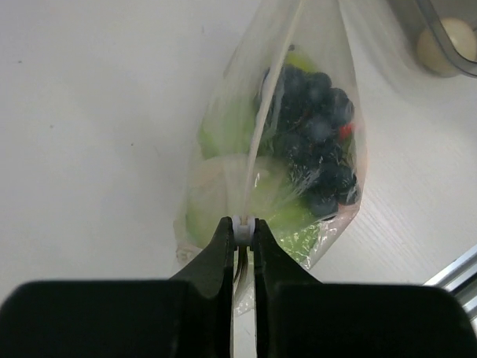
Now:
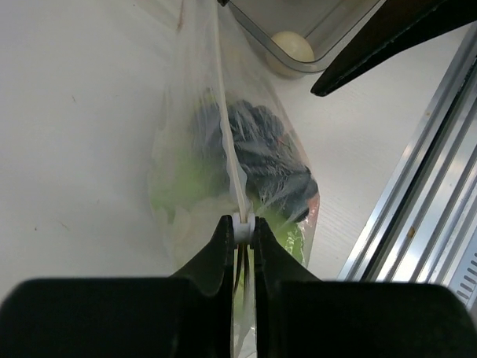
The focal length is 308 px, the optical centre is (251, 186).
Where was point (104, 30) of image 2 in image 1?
out of view
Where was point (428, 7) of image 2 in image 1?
moved
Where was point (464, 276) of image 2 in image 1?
out of view
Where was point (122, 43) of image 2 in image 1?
out of view
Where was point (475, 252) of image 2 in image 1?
out of view
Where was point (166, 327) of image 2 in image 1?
on the gripper
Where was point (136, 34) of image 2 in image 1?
out of view
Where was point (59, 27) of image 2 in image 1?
out of view
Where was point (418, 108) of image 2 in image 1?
out of view
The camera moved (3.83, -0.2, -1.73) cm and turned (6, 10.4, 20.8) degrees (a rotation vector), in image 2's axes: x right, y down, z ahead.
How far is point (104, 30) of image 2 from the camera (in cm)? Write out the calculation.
In image 1: out of view, so can't triangulate
Estimated depth ≈ 38.6 cm
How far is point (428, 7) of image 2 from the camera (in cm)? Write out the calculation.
In image 1: it moved, so can't triangulate
Estimated depth ≈ 10.8 cm
